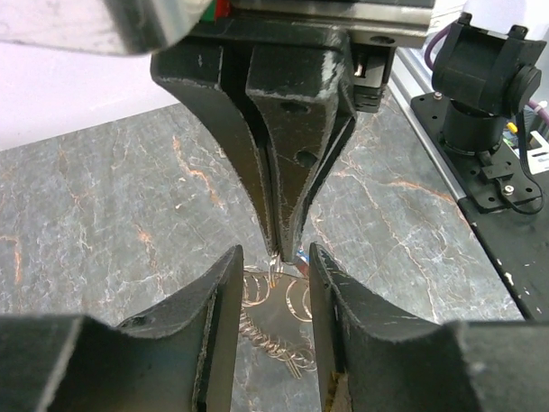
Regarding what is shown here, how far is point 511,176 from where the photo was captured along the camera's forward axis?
37.3cm

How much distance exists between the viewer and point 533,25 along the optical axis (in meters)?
0.285

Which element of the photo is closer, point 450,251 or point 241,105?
point 241,105

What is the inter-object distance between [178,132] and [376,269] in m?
0.369

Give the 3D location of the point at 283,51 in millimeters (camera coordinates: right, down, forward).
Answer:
(2, -36, 84)

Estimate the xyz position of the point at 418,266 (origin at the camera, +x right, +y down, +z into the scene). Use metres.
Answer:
(0.144, 0.060, 0.349)

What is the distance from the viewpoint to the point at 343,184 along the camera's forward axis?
16.96 inches

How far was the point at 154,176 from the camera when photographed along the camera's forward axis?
50.8cm

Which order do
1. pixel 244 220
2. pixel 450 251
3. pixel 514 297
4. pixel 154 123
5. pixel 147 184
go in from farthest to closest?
pixel 154 123, pixel 147 184, pixel 244 220, pixel 450 251, pixel 514 297

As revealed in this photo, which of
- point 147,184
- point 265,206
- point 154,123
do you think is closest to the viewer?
point 265,206

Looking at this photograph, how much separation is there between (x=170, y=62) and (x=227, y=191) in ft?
1.224

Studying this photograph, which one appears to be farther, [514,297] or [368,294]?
[514,297]

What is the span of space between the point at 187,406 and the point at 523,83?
0.360 m

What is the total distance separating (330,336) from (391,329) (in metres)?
0.021

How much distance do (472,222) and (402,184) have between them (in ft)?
0.283

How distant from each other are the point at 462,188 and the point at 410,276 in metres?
0.127

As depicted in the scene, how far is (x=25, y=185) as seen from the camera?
1.826 feet

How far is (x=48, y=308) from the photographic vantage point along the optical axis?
0.410 metres

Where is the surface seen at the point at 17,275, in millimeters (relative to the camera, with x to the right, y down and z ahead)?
(-326, 88, 449)

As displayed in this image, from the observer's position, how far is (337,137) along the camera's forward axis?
0.509 ft

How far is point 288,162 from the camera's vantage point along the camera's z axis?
12.7cm

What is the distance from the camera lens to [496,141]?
389 millimetres
